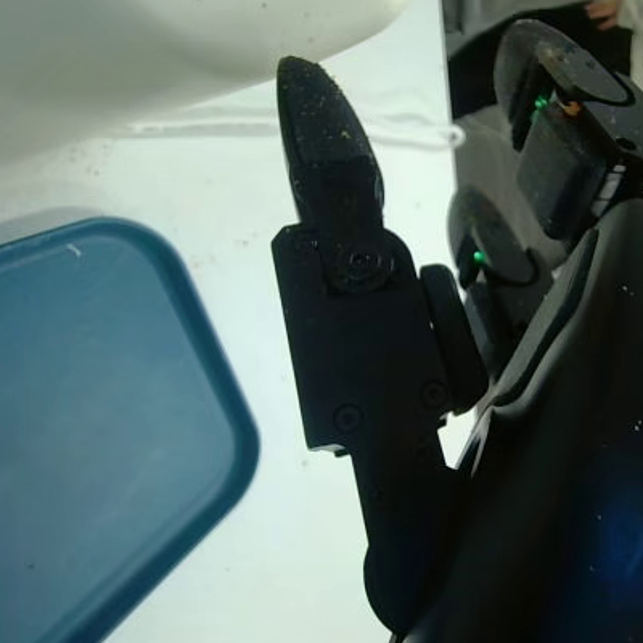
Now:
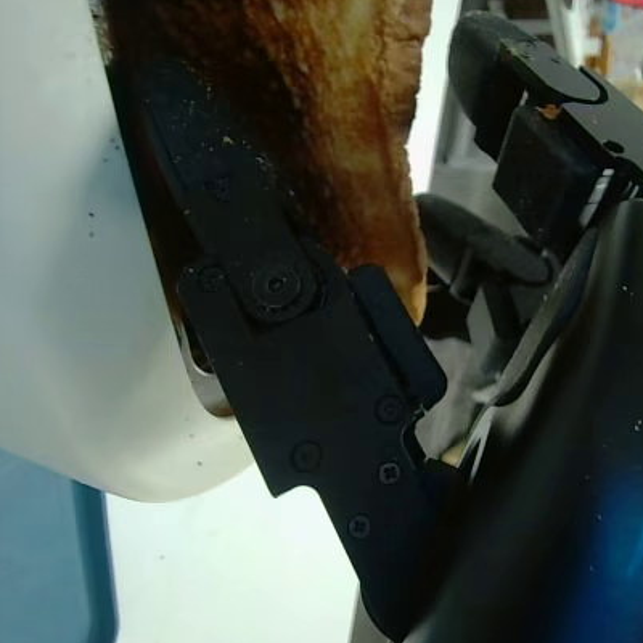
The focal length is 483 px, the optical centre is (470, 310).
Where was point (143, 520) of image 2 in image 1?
[251, 341]
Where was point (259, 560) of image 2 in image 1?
hidden
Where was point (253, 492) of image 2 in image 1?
hidden
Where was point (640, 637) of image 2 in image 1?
on the gripper
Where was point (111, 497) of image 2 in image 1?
[213, 318]
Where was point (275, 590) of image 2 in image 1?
hidden
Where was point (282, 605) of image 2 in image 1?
hidden
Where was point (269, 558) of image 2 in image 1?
hidden
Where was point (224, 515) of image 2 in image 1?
hidden
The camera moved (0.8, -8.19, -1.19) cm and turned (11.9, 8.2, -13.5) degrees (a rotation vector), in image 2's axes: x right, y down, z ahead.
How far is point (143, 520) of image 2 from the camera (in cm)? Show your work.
Same point in image 1: (251, 341)
Lens distortion: small
With the camera's turn undone = (251, 341) rotated by (-11.9, -8.2, 13.5) degrees = (141, 383)
Parallax in y = 383 - 520 = -137 px
Pixels from centre = 383 - 310 = 73 px
Depth = (focal length * move down - pixels from centre * move ahead) / parallax = (483 * (-8.19) - 73 * (-1.19)) / (-137) = (-3955.77 - (-86.87)) / (-137) = -3868.9 / (-137) = 28.2 cm
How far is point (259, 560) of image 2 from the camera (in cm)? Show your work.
Same point in image 1: hidden, so can't triangulate
Depth: about 39.0 cm
